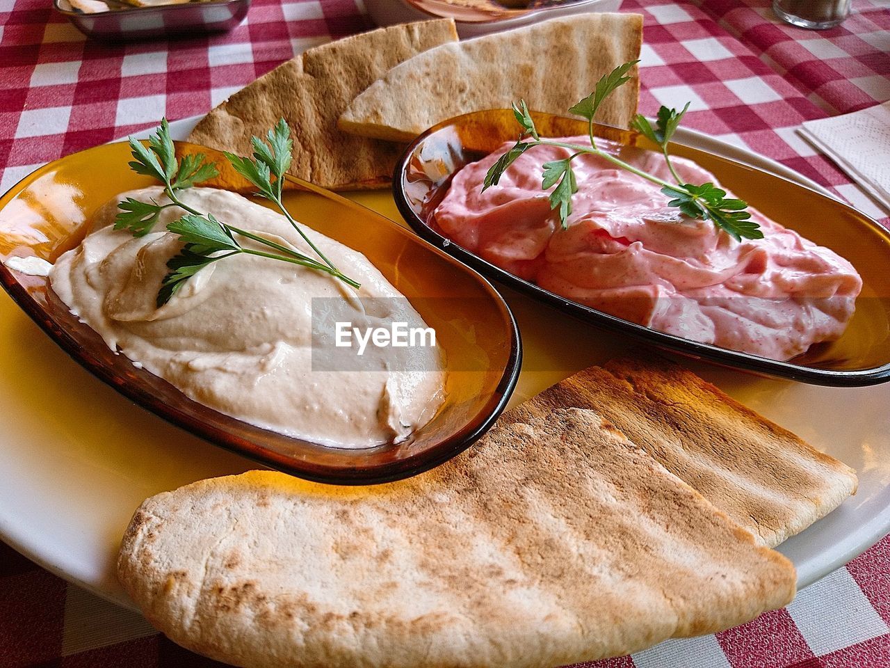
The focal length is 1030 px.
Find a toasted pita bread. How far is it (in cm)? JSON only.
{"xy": [709, 444], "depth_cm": 26.0}
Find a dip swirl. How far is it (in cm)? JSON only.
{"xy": [651, 255], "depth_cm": 28.8}
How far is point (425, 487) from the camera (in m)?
0.25
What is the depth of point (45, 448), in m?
0.26
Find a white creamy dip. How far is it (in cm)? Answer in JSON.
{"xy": [250, 326], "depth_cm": 26.6}
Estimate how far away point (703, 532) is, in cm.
23.4
